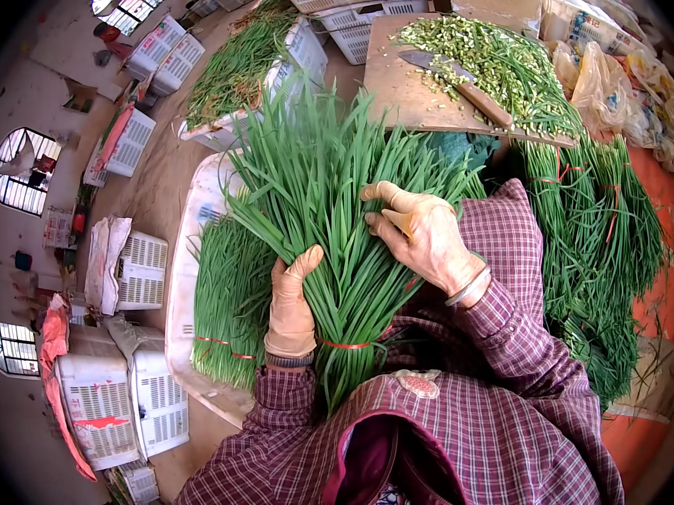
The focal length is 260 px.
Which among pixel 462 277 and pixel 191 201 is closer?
pixel 462 277

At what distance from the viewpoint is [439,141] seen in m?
0.503

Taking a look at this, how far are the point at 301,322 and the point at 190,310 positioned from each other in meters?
0.557

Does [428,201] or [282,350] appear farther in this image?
[282,350]

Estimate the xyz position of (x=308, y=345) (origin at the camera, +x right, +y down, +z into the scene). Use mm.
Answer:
(-37, 118, 315)

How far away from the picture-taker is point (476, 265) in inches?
9.34

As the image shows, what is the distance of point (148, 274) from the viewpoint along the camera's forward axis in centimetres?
109.1

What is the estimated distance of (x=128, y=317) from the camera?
41.54 inches

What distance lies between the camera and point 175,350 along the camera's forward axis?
0.613 metres

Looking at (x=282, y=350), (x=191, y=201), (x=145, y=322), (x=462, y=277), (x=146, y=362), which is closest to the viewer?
(x=462, y=277)

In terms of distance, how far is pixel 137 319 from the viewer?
1092 millimetres

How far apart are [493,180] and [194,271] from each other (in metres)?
0.894

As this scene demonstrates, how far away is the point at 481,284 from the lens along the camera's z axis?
0.749 feet

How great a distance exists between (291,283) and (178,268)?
1.787ft

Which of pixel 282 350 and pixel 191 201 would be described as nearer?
pixel 282 350

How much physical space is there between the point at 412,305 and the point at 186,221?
25.74 inches

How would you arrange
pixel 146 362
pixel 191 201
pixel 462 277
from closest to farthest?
pixel 462 277, pixel 191 201, pixel 146 362

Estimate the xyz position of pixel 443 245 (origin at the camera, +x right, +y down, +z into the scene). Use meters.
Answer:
(0.102, -0.006, 0.234)

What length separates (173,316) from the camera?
0.631 meters

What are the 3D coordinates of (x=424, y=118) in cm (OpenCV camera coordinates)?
(15.2, -23.6, 39.4)

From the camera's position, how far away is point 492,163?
0.585 meters

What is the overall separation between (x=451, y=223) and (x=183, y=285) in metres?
0.722

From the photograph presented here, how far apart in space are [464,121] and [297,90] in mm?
683
